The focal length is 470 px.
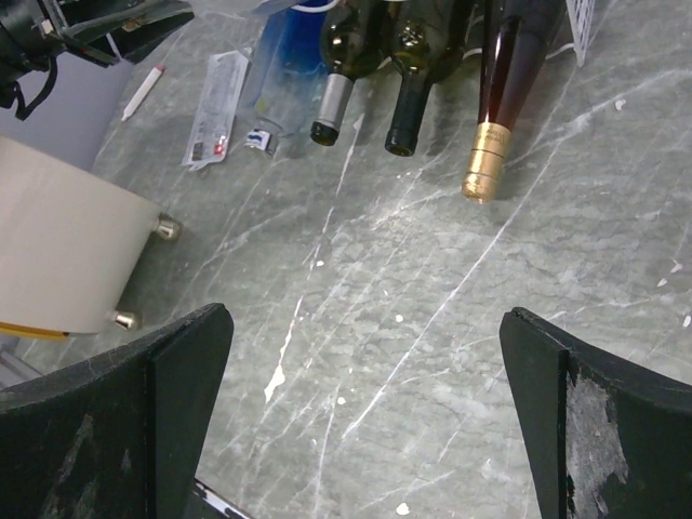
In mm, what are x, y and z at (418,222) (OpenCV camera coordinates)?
(71, -36, 450)

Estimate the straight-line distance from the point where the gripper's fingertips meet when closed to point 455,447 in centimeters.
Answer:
27.6

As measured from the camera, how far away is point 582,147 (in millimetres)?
386

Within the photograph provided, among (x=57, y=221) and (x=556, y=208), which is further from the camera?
(x=57, y=221)

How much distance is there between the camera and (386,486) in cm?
39.7

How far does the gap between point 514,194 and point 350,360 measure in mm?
215

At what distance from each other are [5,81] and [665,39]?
0.572m

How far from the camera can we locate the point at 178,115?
2.331 ft

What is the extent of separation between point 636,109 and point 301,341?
0.373m

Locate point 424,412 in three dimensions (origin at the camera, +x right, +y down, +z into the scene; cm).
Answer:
(6.7, 13.0, 39.6)

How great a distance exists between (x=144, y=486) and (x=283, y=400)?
38.7 cm

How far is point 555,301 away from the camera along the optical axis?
0.364 metres

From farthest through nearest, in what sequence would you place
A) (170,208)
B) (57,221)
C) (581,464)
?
(170,208) > (57,221) > (581,464)

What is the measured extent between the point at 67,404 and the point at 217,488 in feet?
1.537

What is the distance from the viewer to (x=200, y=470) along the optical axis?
1.660ft

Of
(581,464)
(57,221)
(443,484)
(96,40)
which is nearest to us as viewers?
(581,464)

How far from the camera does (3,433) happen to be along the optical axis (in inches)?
2.56

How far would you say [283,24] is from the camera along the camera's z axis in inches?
20.16

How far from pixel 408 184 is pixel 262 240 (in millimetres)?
187

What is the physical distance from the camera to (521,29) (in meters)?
0.384

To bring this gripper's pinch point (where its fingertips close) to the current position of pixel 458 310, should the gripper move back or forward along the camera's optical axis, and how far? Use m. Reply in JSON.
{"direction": "forward", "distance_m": 0.256}

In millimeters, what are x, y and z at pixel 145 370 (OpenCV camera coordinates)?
(-41, 23, 101)

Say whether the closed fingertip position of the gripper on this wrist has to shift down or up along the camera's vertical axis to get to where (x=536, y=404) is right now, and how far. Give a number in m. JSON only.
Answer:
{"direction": "down", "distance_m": 0.018}

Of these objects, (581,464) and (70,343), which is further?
(70,343)

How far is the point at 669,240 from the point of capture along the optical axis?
0.332 m

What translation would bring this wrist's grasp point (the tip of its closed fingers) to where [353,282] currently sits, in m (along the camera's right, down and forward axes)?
(0.001, 0.005, 0.321)

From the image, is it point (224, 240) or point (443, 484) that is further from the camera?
point (224, 240)
